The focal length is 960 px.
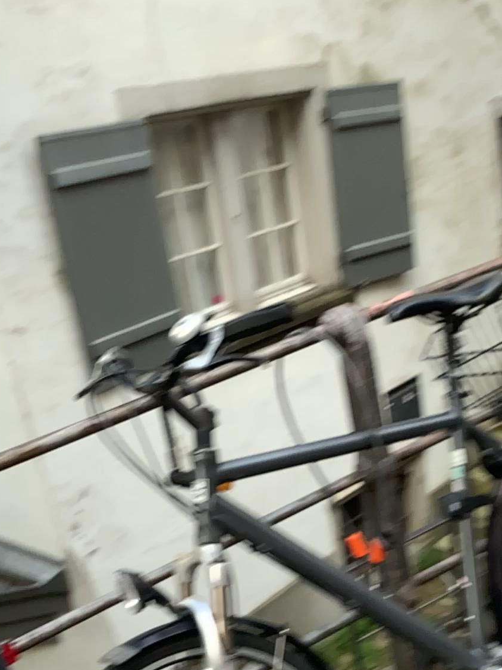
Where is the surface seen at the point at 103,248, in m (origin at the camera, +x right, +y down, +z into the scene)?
(-0.71, -0.41, 4.67)

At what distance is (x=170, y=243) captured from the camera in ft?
16.4

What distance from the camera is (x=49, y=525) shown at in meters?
4.60

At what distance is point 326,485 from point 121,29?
11.6ft

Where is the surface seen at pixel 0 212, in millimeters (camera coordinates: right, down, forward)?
(-1091, -529, 4289)

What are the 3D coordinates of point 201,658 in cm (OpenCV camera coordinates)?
(-8, 53, 154)

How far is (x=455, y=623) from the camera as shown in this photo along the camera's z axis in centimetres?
199

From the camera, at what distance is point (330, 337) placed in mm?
1853

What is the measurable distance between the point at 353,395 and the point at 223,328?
0.50 metres

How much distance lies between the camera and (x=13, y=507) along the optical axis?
4.58 m

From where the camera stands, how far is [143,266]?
4849mm

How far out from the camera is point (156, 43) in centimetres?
492

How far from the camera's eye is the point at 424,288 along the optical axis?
1.94m

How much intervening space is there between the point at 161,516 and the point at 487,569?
2896 mm

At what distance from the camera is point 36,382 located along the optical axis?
4.48 m
